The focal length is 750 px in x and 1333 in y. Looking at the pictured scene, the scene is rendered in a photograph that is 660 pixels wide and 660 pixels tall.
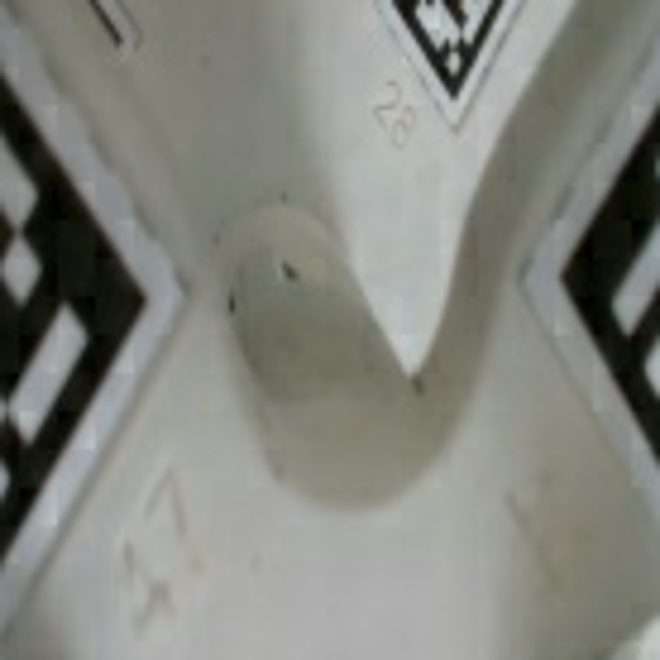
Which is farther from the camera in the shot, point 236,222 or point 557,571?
point 236,222

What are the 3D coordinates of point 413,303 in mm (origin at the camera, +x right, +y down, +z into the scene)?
(20, -4, 185)

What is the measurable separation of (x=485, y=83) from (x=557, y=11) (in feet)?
0.063

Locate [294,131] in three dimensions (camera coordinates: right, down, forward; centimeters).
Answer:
(-0.8, -2.6, 17.5)

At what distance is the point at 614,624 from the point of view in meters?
0.075

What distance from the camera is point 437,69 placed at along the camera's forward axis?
178 mm

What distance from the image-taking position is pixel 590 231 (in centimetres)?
6.6

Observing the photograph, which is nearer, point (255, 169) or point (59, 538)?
point (59, 538)

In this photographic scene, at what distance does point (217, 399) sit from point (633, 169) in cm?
3.7

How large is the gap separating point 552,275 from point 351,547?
0.89 inches

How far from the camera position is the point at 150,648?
0.070 metres

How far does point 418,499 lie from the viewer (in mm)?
70

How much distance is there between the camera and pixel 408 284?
0.603ft

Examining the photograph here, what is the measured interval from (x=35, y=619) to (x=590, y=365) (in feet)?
0.168

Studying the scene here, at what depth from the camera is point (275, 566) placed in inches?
2.74

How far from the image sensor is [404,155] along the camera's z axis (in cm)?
18.0

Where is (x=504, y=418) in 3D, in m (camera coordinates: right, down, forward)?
(0.016, 0.004, 0.069)

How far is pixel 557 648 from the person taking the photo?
75mm

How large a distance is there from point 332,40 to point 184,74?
0.034 metres

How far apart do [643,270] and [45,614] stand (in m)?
0.056

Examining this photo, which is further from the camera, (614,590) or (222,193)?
(222,193)
